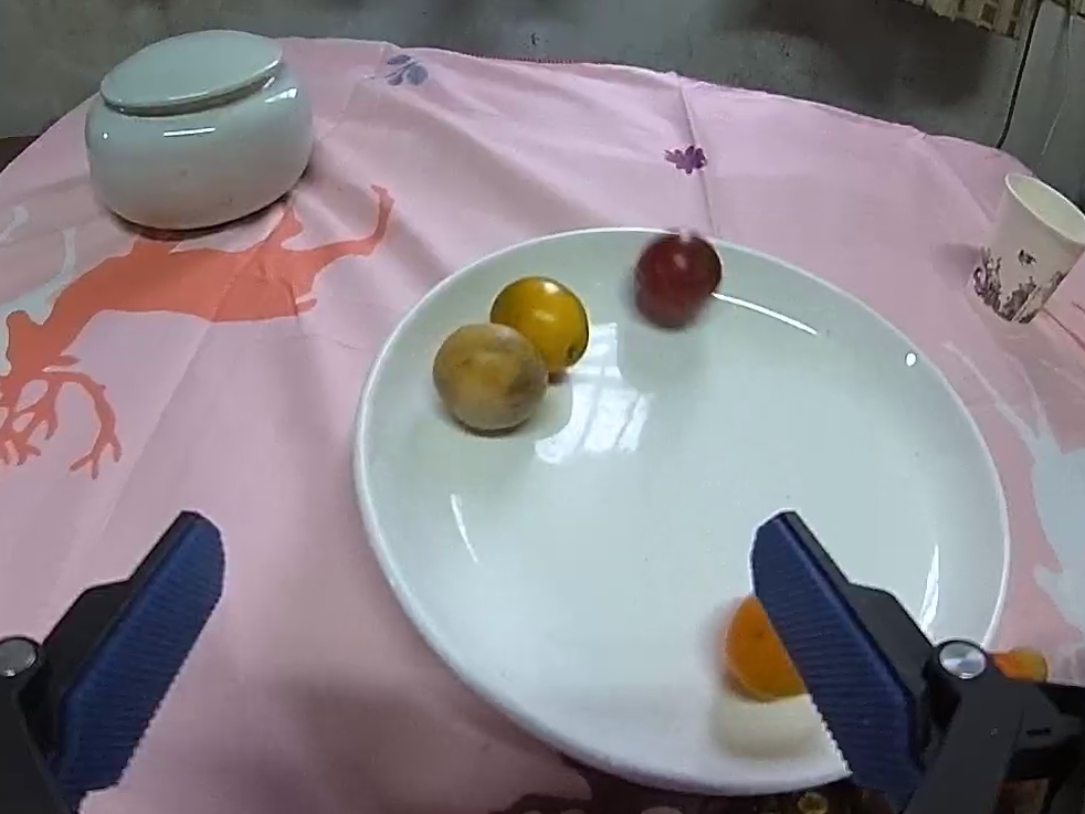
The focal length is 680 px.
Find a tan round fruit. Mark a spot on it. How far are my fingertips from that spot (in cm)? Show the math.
Where the fingertips would meet: at (484, 502), depth ≈ 13.1 cm
Tan round fruit: at (487, 369), depth ≈ 24.4 cm
Forward = object depth - fingertip depth = 24.4 - 13.1 = 11.3 cm
Right of the fingertips ≈ 0.1 cm
Down from the fingertips ≈ -1.9 cm
Distance = √(forward² + right² + down²) = √(11.3² + 0.1² + (-1.9)²) = 11.5 cm
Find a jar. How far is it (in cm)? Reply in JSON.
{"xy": [199, 130], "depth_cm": 31.9}
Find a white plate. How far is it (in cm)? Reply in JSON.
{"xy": [568, 559], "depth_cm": 22.3}
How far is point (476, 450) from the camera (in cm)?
25.2
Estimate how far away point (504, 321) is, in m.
0.267
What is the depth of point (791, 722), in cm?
17.2
